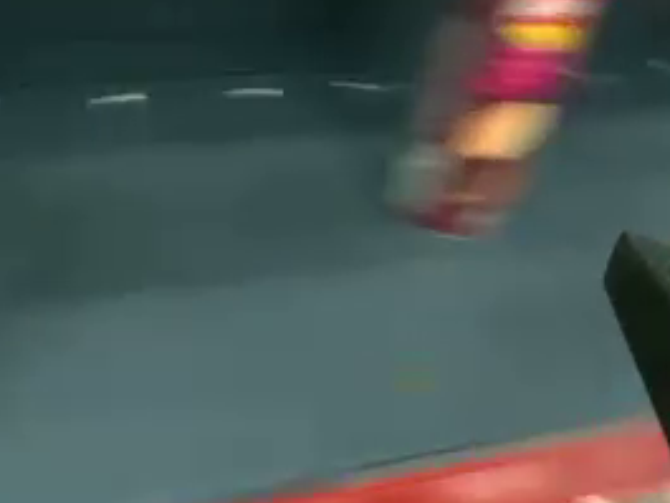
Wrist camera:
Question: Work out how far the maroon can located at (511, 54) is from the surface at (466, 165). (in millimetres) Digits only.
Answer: 72

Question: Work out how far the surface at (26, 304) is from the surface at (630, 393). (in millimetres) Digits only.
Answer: 330

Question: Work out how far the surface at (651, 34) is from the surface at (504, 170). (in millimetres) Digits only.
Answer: 267

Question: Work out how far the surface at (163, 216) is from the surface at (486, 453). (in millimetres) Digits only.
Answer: 241

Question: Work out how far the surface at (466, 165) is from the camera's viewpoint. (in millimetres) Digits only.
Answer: 519

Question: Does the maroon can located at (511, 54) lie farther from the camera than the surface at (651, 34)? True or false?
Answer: False

